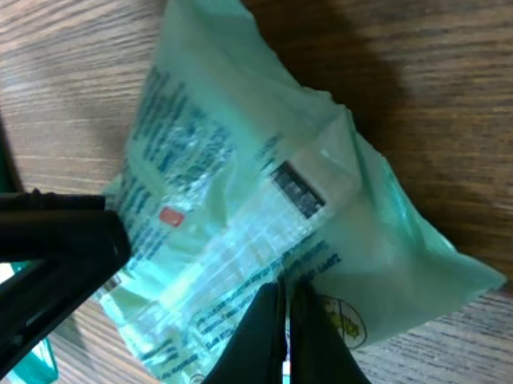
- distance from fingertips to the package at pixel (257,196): 2.6 cm.
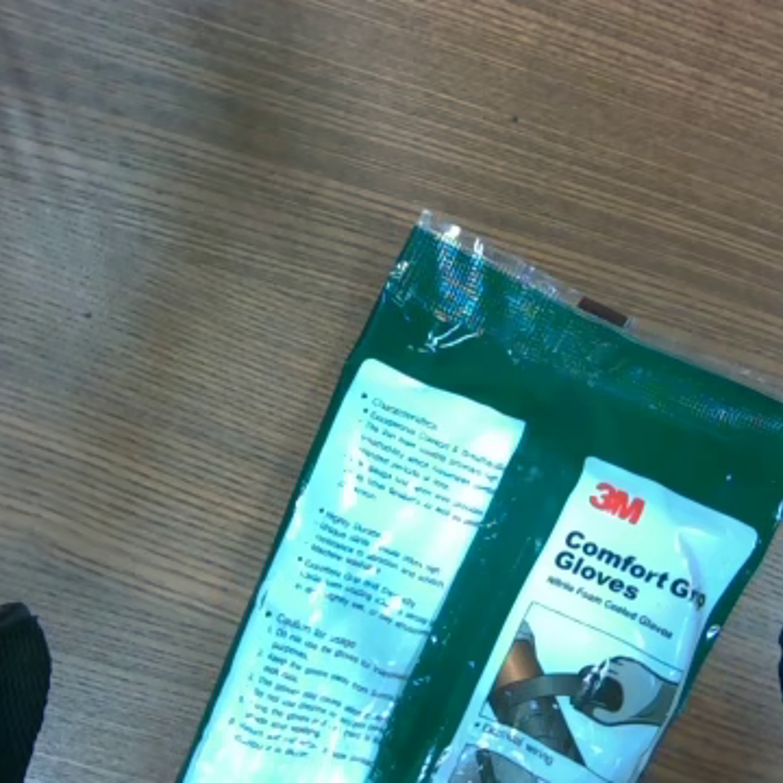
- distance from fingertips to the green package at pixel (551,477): 12.0 cm.
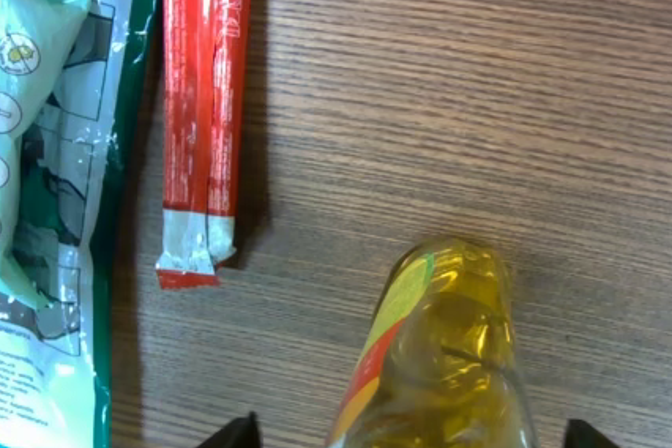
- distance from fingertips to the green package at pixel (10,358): 20.9 cm.
